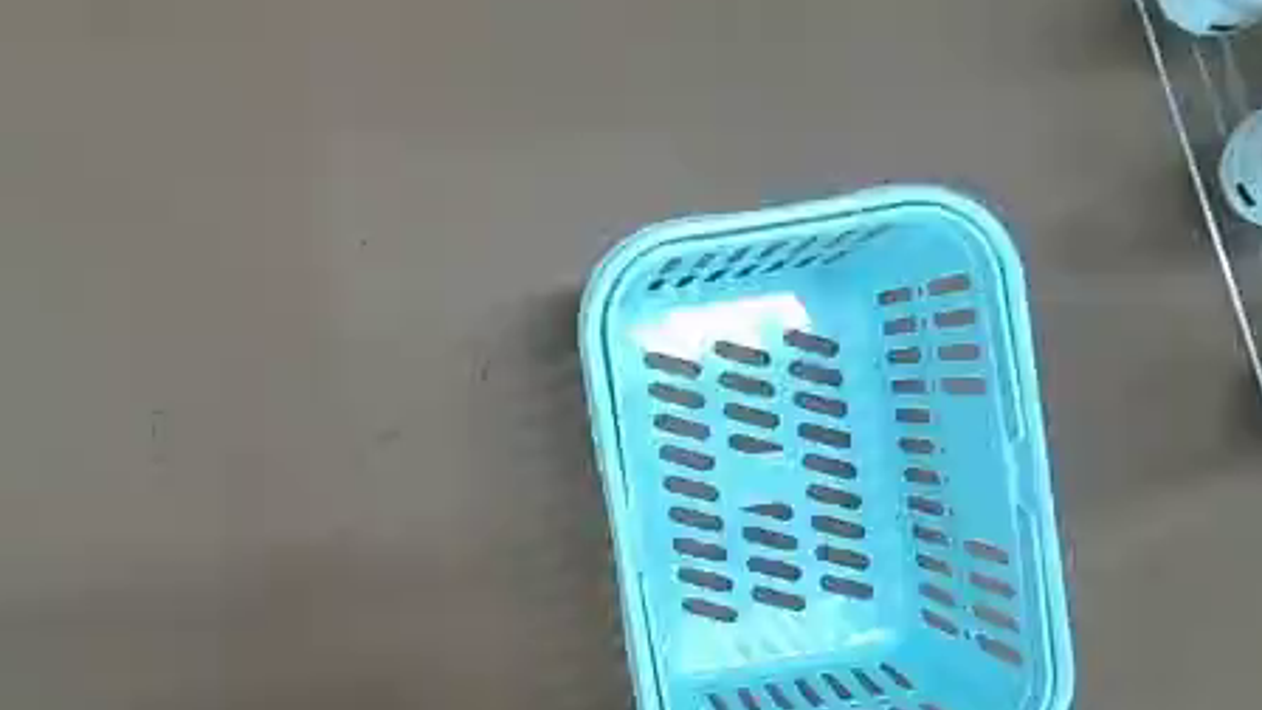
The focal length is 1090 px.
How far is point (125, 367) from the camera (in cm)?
62.8
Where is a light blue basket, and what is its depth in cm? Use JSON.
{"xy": [812, 370], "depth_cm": 63.3}
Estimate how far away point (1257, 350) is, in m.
0.64
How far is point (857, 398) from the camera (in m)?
0.63
